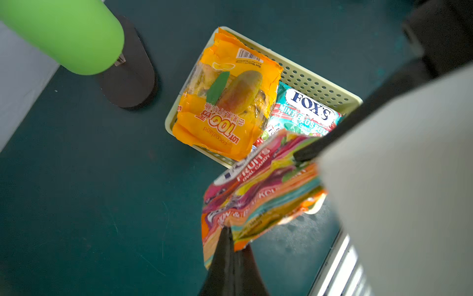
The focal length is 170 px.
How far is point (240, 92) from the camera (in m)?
0.251
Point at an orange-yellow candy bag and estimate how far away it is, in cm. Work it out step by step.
Position in the image: (229, 97)
Edge pixels: (206, 148), (251, 50)
Size in pixels = √((251 − 206)² + (148 − 50)²) = 108 px
True size ≈ 16.5 cm
Distance = focal length × true size ÷ size in pixels = 170 × 16.5 ÷ 108 = 26.0 cm
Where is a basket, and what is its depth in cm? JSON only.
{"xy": [298, 77], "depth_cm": 30.9}
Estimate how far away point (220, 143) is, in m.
0.257
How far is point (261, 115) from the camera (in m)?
0.256
